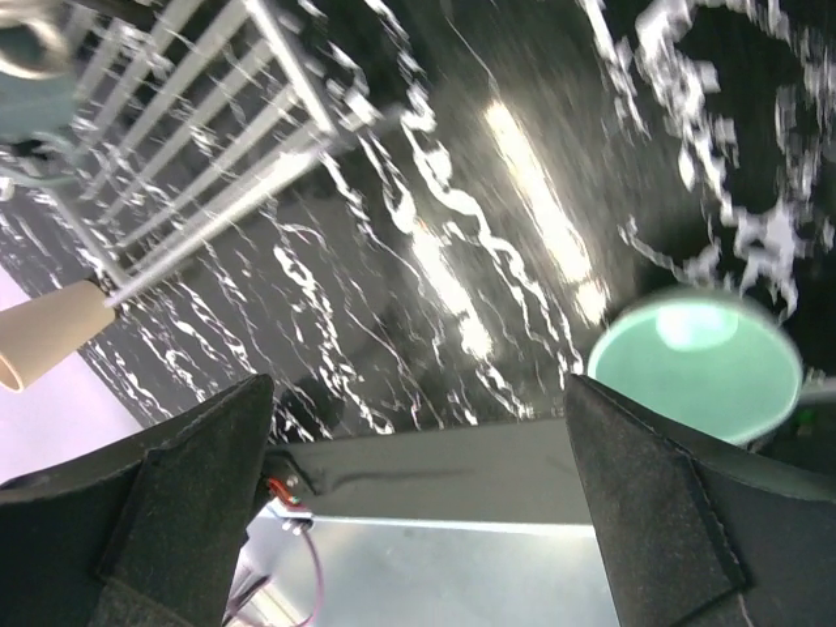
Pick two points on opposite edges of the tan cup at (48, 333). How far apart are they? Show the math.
Actual size: about 7.0 cm
Edge pixels: (25, 303), (65, 356)
Size in pixels = sqrt((65 - 25)^2 + (356 - 303)^2) = 66 px
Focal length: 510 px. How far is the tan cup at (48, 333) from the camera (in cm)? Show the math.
Distance = focal length * actual size / size in pixels = 510 * 7.0 / 66 = 54.1 cm
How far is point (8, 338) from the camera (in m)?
0.525
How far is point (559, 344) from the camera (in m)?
0.348
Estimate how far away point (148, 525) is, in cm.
8.2
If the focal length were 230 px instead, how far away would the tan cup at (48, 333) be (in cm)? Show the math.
Distance = focal length * actual size / size in pixels = 230 * 7.0 / 66 = 24.4 cm
